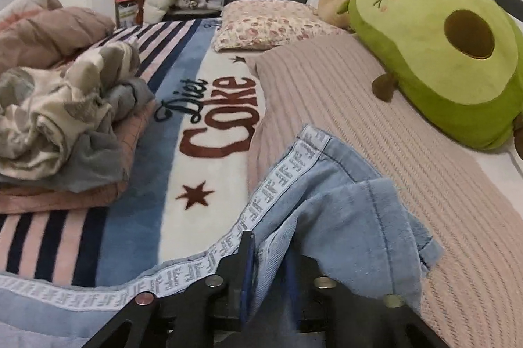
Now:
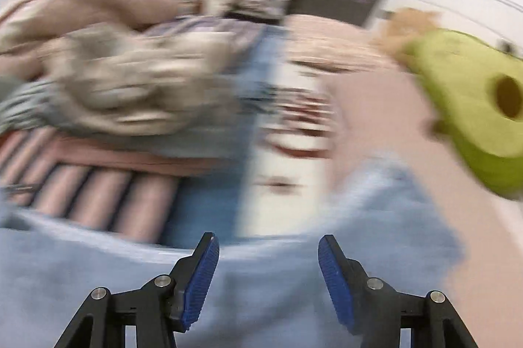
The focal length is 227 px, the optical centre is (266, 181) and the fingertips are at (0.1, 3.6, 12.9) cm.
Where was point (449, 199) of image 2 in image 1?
[418, 167]
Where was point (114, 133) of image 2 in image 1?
[27, 179]
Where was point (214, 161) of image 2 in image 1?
[117, 185]
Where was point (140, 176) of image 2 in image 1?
[65, 213]
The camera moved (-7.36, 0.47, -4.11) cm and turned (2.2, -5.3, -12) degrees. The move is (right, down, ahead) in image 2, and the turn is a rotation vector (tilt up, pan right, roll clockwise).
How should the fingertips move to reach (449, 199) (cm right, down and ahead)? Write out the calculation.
In image 1: (418, 167)
Lens distortion: too large to triangulate
Depth by eye ≈ 21.3 cm
Right of the camera ≈ 22.8 cm
Down from the camera ≈ 2.3 cm
Offset = (right, down, depth) - fingertips = (22.8, 2.3, 21.3) - (0.1, 3.6, 12.9) = (22.7, -1.3, 8.4) cm
Between the fingers? no
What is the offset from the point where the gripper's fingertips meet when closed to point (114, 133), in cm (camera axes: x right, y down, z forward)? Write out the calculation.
In image 1: (27, 179)
Lens distortion: too large to triangulate
Depth by eye ≈ 20.3 cm
Right of the camera ≈ -16.5 cm
Down from the camera ≈ -5.2 cm
Offset = (right, down, depth) - fingertips = (-16.5, -5.2, 20.3) - (0.1, 3.6, 12.9) = (-16.6, -8.8, 7.4) cm
Between the fingers? no
